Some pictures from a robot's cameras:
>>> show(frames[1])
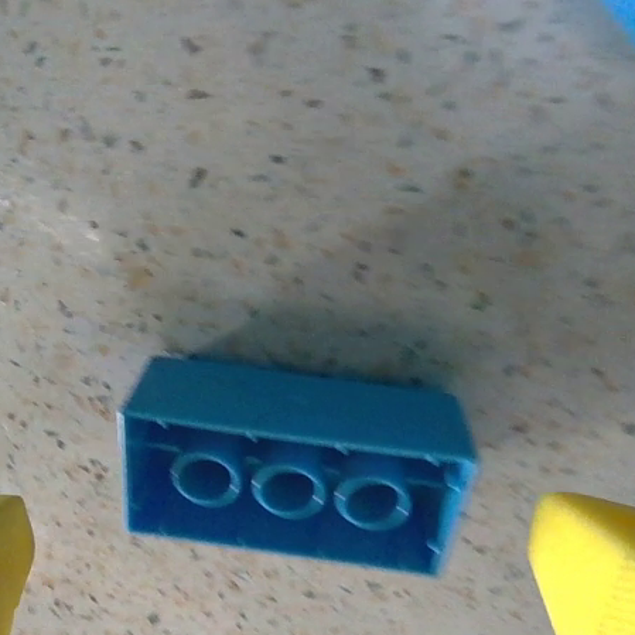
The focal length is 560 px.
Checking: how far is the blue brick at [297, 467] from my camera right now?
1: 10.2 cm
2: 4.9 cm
1
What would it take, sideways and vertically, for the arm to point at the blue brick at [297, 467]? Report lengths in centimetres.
right by 0.4 cm, then up by 0.2 cm
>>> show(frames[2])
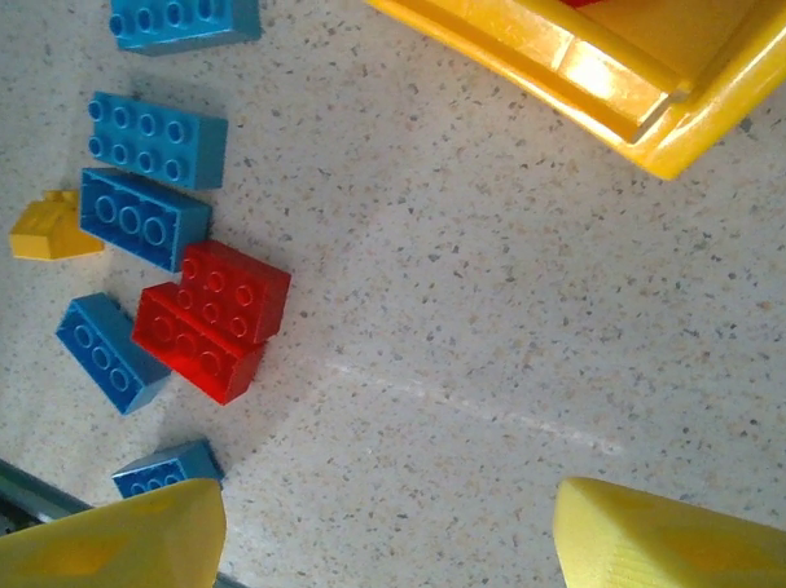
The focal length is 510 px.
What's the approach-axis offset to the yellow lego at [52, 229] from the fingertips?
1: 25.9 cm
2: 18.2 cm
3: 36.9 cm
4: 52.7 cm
2
